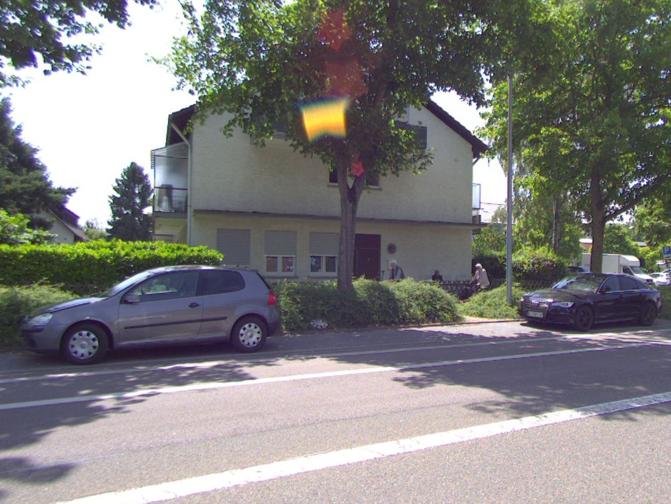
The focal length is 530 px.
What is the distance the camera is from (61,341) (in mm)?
8413

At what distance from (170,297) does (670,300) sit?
55.8 ft

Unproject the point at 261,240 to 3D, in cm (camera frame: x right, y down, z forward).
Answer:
(-283, -42, 2090)

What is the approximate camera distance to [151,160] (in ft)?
68.1

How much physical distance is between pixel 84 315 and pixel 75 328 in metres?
0.25

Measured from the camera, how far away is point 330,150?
13.4 meters

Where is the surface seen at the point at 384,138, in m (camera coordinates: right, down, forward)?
(1.22, -2.69, 13.17)

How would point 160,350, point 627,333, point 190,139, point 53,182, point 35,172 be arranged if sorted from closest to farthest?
point 160,350 → point 627,333 → point 190,139 → point 35,172 → point 53,182

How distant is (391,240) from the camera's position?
74.3 feet

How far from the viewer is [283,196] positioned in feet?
69.4

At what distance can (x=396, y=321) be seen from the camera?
522 inches

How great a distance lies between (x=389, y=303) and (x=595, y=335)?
196 inches

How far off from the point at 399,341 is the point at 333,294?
9.98ft

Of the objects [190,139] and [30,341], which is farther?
[190,139]

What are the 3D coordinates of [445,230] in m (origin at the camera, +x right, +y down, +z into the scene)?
(4.90, -0.91, 23.47)

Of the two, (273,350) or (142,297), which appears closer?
(142,297)

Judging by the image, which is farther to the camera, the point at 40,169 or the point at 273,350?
the point at 40,169

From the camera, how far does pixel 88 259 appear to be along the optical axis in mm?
14465

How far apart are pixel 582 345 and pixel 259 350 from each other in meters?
6.08

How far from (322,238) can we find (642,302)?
1178cm

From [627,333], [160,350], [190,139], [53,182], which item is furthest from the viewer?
[53,182]

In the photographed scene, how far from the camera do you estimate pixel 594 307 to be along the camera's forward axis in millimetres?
13745

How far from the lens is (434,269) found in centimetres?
2250
